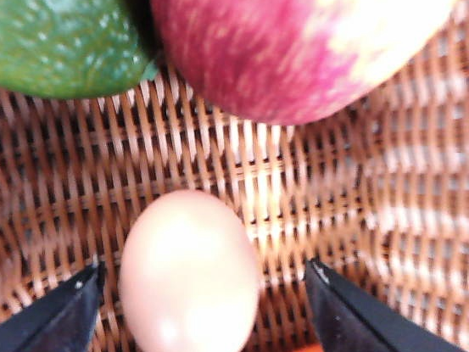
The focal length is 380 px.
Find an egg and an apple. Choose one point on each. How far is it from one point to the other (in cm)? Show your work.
Egg: at (188, 282), depth ≈ 10.7 cm
Apple: at (292, 35), depth ≈ 7.2 cm
Gap across the image ≈ 5.9 cm
Depth gap = 10.7 - 7.2 = 3.5 cm
Distance = √(gap across the image² + depth gap²) = √(5.9² + 3.5²) = 6.9 cm
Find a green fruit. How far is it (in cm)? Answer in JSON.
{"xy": [28, 31], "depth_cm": 8.8}
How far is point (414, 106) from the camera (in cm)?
12.3
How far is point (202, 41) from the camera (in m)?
0.081
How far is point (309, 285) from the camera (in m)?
0.121
